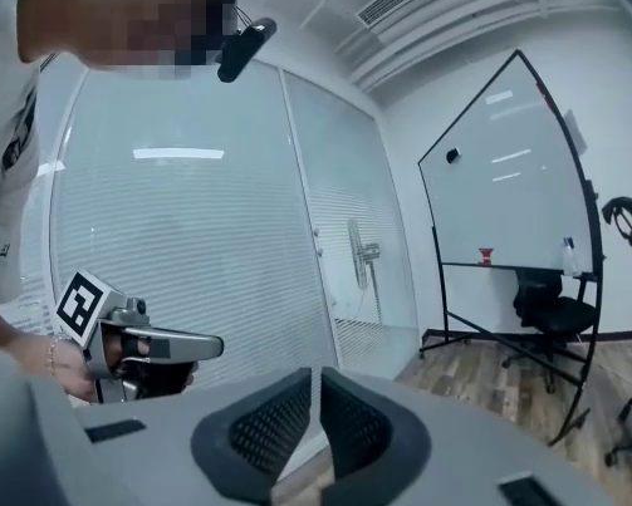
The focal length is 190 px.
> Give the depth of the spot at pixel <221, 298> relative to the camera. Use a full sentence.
Looking through the camera, the spot at pixel <221, 298> is about 27.2 in away.
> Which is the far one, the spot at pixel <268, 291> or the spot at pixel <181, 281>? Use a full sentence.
Comparing how far the spot at pixel <268, 291> and the spot at pixel <181, 281> are from the camera, the farther is the spot at pixel <268, 291>.
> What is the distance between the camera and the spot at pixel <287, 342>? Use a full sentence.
The photo places the spot at pixel <287, 342> at a depth of 32.0 in.
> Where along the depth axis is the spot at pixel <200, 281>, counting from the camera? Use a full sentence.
The distance from the camera to the spot at pixel <200, 281> is 25.7 in.
